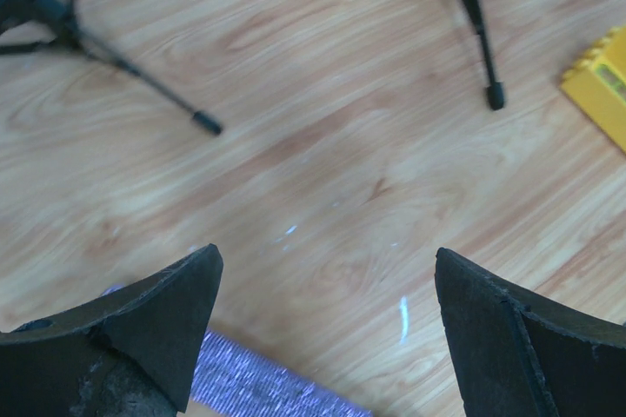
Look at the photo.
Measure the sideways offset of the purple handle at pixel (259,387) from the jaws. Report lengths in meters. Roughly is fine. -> Left 0.04m.
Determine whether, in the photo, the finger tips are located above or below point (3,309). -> Above.
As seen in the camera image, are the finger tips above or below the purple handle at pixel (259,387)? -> Above.
